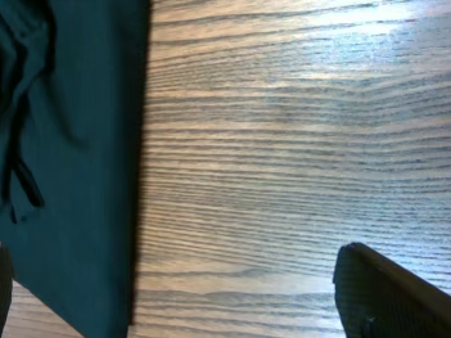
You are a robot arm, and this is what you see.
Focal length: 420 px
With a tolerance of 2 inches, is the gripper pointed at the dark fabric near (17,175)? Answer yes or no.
No.
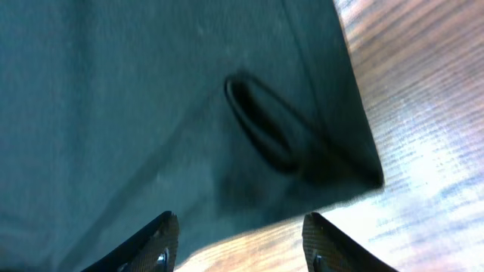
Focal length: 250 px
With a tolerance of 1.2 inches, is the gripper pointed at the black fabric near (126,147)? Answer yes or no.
No.
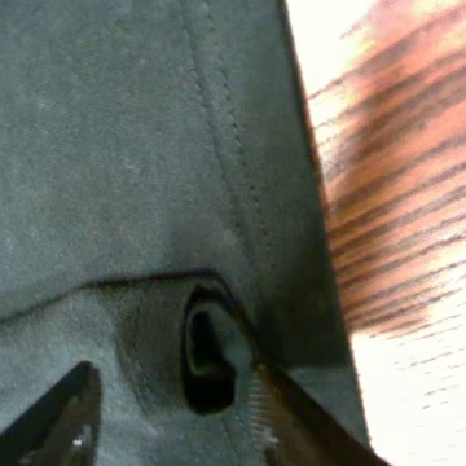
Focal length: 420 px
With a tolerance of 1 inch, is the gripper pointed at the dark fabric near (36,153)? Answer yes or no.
No.
